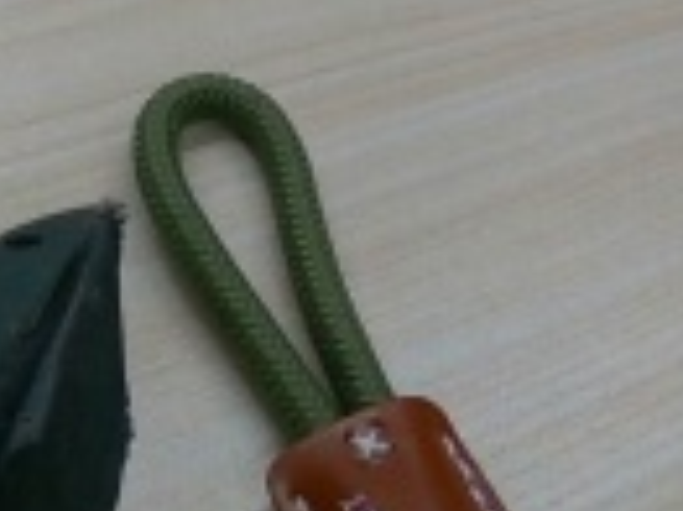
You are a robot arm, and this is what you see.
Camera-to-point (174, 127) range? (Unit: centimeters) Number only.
17.1
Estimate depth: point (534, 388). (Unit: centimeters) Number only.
15.9
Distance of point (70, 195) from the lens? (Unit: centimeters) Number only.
16.7
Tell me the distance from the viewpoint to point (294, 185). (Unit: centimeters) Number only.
16.7
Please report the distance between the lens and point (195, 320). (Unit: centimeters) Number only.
15.7
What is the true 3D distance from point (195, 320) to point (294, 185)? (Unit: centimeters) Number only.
2.6
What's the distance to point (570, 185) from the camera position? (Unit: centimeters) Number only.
18.4
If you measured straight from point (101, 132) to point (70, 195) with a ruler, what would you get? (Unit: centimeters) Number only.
1.4
